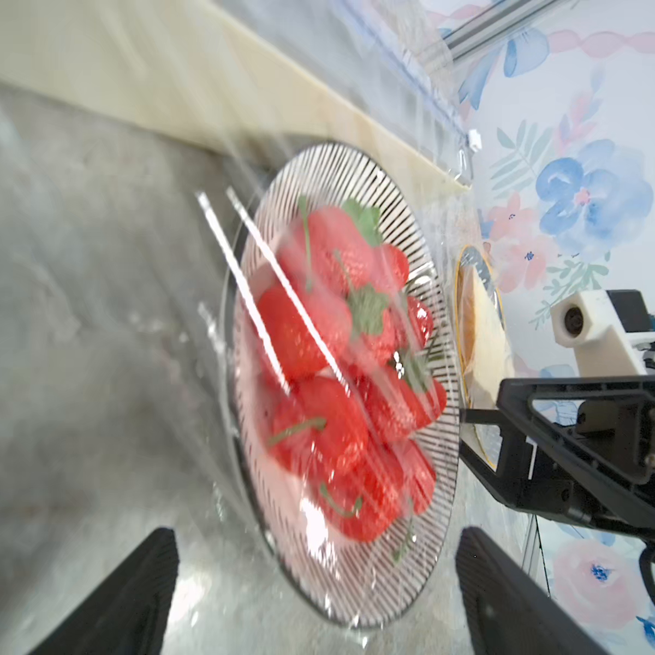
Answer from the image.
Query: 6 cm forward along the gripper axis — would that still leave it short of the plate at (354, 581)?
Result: no
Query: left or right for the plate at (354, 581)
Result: right
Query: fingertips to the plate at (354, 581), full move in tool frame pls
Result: right by 1.4 cm, down by 5.8 cm, forward by 2.5 cm
